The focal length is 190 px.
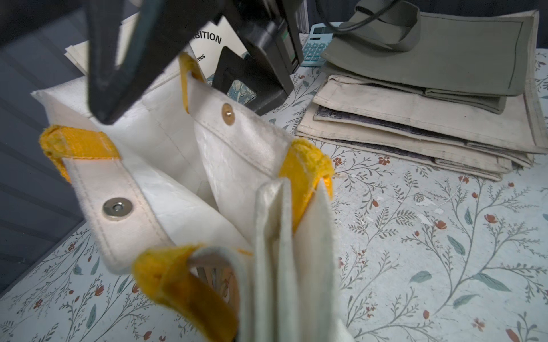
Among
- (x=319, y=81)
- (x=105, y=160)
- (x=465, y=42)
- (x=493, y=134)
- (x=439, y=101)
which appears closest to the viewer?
(x=105, y=160)

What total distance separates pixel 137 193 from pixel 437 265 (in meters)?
0.32

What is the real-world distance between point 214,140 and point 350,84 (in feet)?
1.16

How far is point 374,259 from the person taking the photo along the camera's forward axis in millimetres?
253

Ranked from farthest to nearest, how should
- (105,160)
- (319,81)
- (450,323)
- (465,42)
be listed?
(319,81) > (465,42) > (450,323) > (105,160)

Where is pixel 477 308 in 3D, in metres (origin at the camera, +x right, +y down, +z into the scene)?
(0.218, 0.138, 0.205)

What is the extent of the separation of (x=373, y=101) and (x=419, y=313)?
0.29 m

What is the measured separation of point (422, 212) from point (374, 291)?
124 mm

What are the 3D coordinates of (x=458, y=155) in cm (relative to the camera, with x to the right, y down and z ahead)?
(26.9, -2.1, 27.9)

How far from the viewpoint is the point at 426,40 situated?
0.38m

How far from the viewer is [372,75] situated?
36.0 centimetres

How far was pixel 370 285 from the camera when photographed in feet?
0.78

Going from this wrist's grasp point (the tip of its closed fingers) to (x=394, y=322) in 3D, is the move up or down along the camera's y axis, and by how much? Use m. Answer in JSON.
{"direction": "down", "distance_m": 0.109}

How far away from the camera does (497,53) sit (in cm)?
32.6

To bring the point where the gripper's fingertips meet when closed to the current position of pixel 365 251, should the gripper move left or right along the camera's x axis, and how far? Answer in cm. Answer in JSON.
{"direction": "right", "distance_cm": 12.4}

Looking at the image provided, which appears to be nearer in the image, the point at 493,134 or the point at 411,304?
the point at 411,304

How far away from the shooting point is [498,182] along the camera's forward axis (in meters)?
0.27

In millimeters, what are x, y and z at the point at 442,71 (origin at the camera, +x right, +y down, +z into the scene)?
(290, -159, 330)

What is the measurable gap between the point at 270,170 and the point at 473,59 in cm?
44.5

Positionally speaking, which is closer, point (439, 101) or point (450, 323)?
point (450, 323)

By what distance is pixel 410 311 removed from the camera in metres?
0.22

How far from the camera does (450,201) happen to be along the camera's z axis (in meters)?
0.27

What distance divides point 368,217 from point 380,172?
7.8 cm

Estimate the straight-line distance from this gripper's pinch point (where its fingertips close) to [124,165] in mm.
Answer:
113

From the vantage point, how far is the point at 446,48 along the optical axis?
36.0 centimetres

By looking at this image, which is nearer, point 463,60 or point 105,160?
point 105,160

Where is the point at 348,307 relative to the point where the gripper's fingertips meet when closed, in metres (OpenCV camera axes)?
(0.090, 0.105, 0.137)
